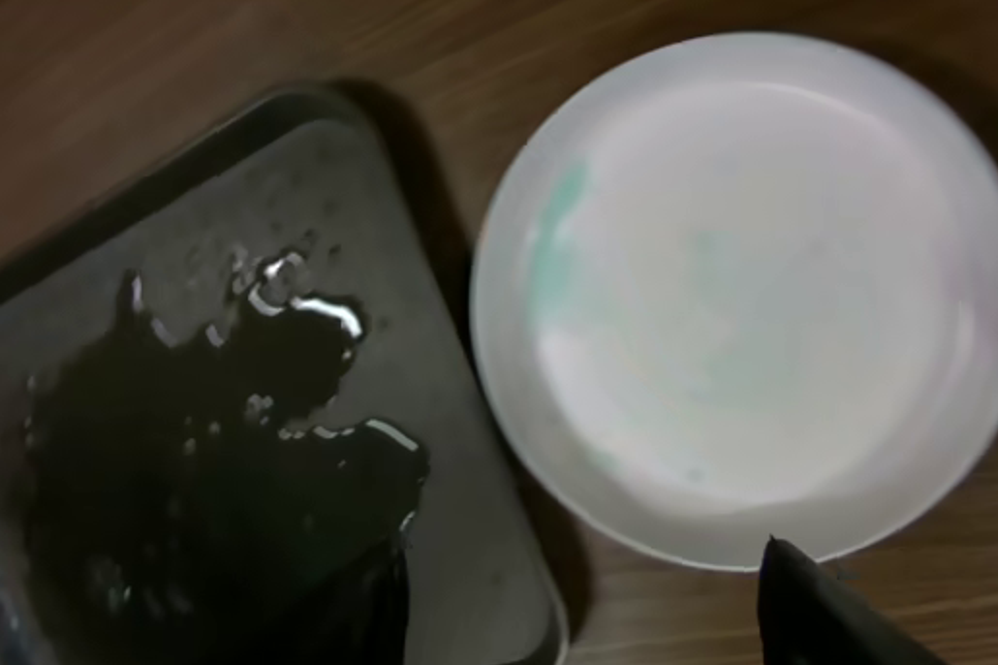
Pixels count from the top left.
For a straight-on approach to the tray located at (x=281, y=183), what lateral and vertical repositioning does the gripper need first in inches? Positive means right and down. [-5.7, -0.6]
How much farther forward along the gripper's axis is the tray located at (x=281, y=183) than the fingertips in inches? 8.9
